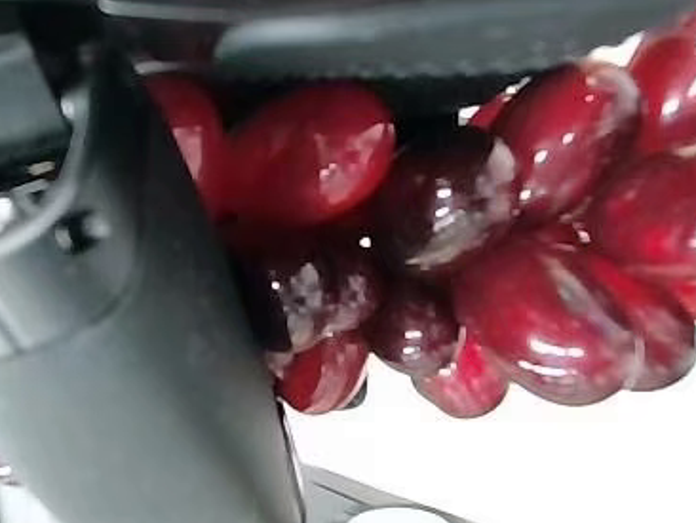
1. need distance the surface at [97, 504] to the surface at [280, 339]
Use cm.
3.2
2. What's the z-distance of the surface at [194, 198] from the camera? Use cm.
6.2
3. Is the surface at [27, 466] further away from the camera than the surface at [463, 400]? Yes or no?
No
